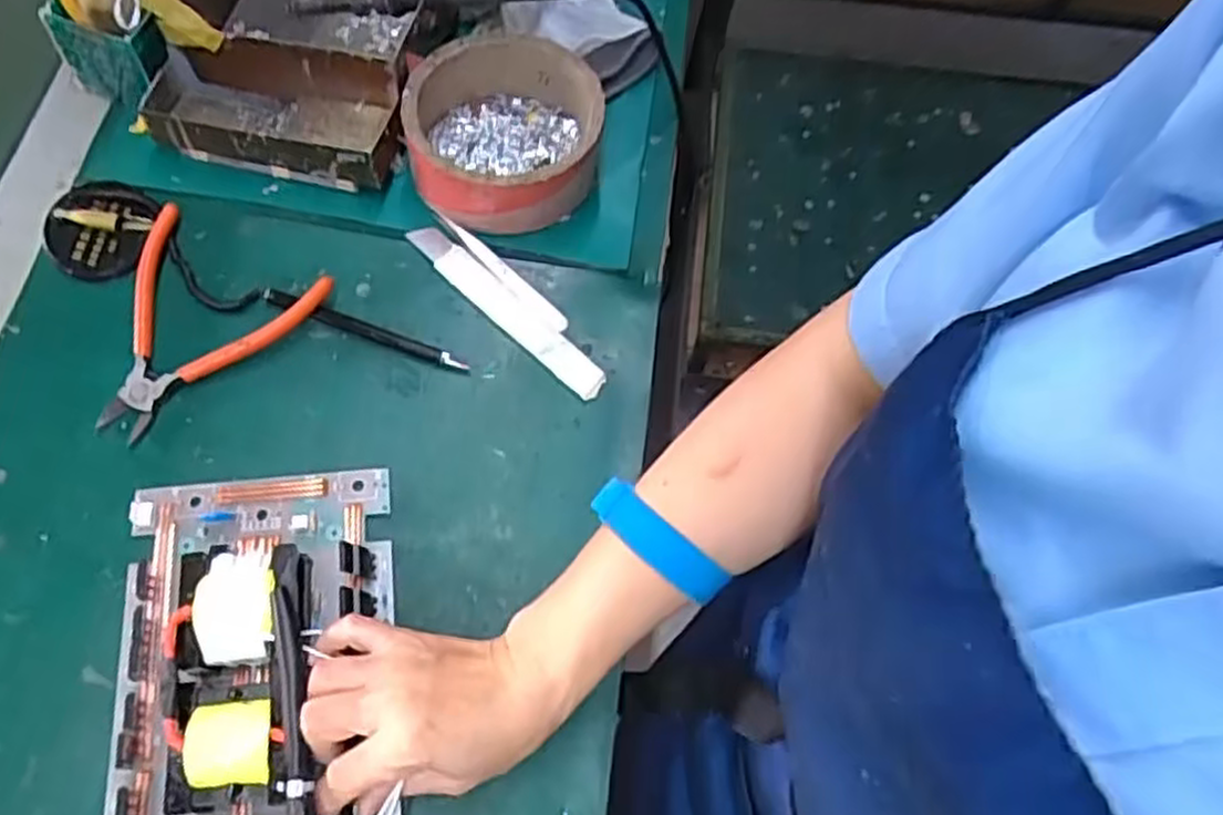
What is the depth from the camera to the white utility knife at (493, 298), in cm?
51.5
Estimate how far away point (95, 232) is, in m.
0.521
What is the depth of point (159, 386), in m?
0.496
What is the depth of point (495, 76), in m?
0.507
